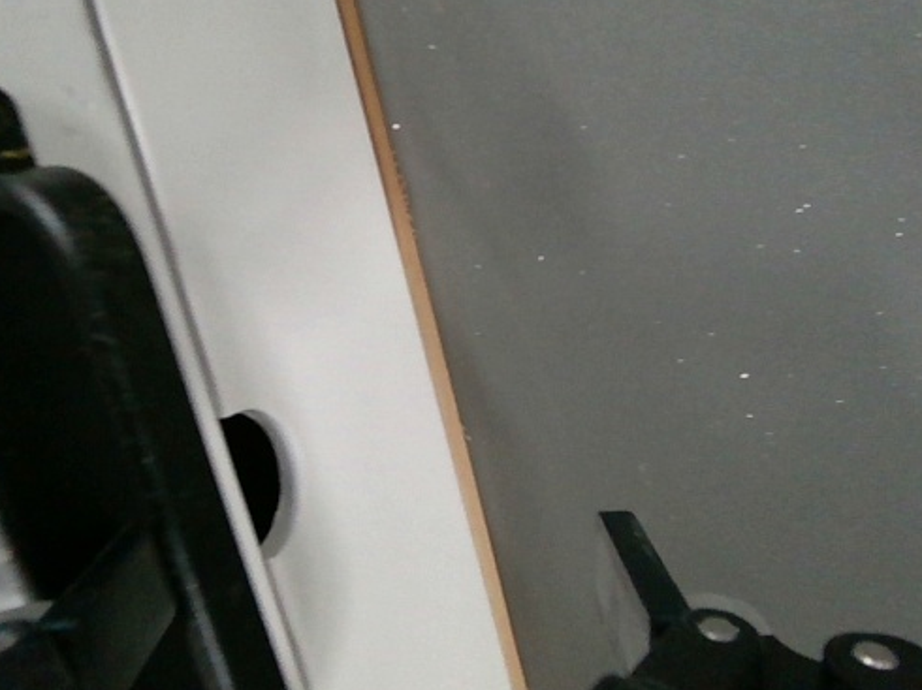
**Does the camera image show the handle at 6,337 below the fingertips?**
No.

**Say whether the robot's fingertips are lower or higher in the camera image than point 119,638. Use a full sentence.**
In the camera image, the robot's fingertips appear higher than point 119,638.

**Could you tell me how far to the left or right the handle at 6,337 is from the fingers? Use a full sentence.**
For the fingers to line up with the handle at 6,337, the hand should shift 2.5 inches left.

